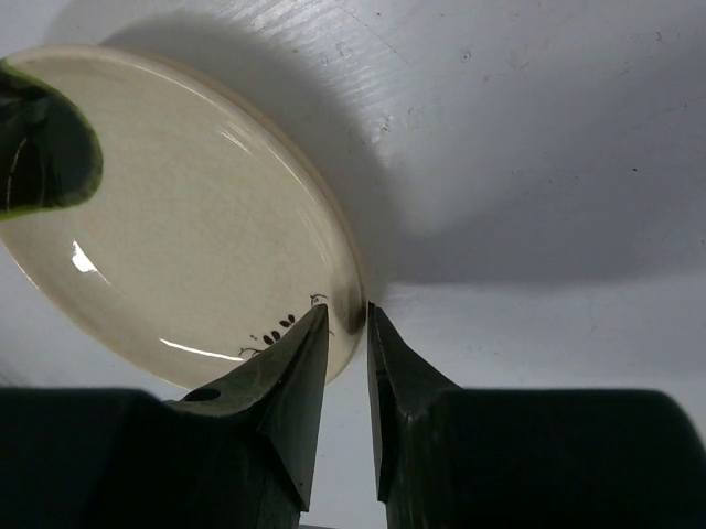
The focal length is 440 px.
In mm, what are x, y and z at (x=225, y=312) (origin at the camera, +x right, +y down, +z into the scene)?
(-59, 22, 187)

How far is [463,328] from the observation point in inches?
6.47

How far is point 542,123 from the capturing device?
116mm

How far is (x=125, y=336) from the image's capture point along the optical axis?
206 millimetres

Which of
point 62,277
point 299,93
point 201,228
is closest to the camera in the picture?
point 299,93

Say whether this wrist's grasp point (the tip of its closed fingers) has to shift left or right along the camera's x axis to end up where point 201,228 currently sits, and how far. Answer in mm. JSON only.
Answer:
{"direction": "left", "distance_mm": 55}

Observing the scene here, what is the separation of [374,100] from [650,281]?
0.330 feet

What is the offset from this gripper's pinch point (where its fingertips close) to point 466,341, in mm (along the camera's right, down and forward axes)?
(46, 12, 18)

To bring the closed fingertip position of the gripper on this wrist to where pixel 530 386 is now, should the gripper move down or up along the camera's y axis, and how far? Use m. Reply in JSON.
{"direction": "down", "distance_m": 0.031}

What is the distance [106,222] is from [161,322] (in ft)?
0.179

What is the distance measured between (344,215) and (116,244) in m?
0.101

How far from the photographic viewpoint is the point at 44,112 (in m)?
0.135

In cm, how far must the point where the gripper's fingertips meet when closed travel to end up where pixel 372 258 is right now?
2.3

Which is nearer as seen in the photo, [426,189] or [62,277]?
[426,189]

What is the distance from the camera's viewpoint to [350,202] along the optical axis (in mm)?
147

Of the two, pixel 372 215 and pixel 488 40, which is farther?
pixel 372 215

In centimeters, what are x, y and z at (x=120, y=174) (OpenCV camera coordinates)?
(-8.7, -3.2, 15.6)

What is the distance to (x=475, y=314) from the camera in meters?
0.159

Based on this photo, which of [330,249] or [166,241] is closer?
[330,249]

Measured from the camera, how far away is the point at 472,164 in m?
0.128

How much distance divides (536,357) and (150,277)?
16.2 cm

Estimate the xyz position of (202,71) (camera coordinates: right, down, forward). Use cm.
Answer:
(-5.0, -6.0, 13.5)

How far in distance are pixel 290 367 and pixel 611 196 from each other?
0.326 ft

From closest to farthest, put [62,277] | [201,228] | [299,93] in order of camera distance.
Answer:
1. [299,93]
2. [201,228]
3. [62,277]

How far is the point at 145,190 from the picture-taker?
0.516 feet

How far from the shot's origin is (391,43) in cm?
11.5

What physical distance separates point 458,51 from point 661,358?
0.401ft
